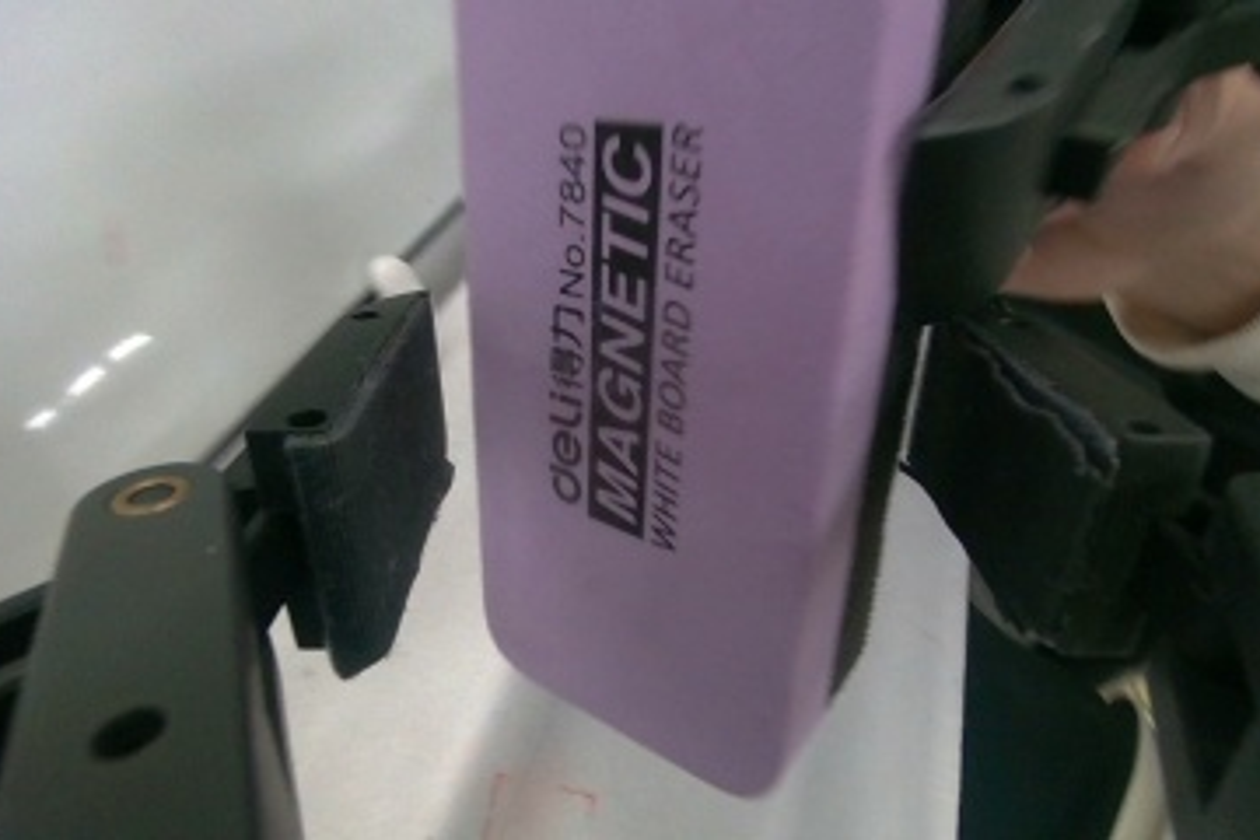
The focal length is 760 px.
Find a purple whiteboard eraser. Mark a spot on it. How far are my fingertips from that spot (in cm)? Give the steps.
Where the fingertips would meet: at (667, 387), depth ≈ 10.8 cm
Purple whiteboard eraser: at (687, 127), depth ≈ 7.9 cm
Ahead = object depth - fingertip depth = 7.9 - 10.8 = -2.9 cm
Right of the fingertips ≈ 0.1 cm
Down from the fingertips ≈ -2.6 cm
Straight-line distance = √(ahead² + right² + down²) = √((-2.9)² + 0.1² + (-2.6)²) = 3.9 cm
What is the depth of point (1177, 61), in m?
0.087
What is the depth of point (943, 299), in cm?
7.8
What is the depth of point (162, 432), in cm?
16.0
